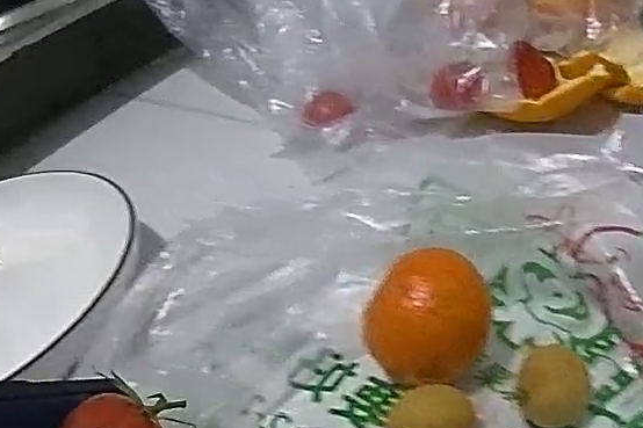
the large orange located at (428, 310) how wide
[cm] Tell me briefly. Side to side, the width of the large orange located at (428, 310) is about 3.8 centimeters.
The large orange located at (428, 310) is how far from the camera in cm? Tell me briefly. The distance from the camera to the large orange located at (428, 310) is 21.9 centimeters.
